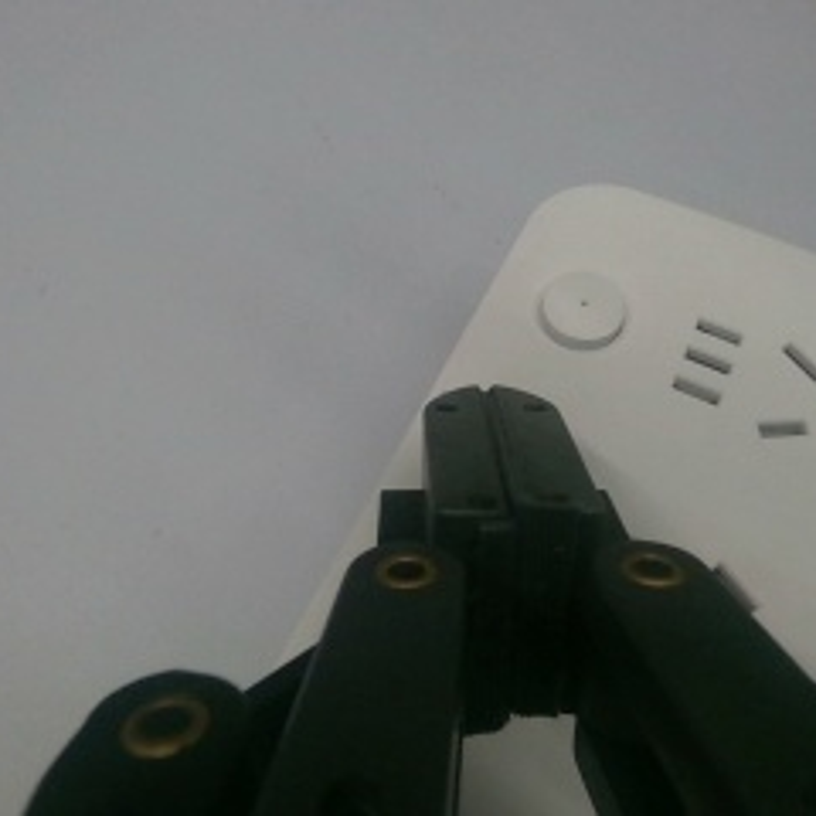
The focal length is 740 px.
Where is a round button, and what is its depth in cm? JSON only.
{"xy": [586, 307], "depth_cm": 12.5}
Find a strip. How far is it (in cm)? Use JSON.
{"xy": [708, 460], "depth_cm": 11.4}
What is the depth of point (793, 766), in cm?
4.7
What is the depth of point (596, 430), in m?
0.116
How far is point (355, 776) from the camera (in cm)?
4.8
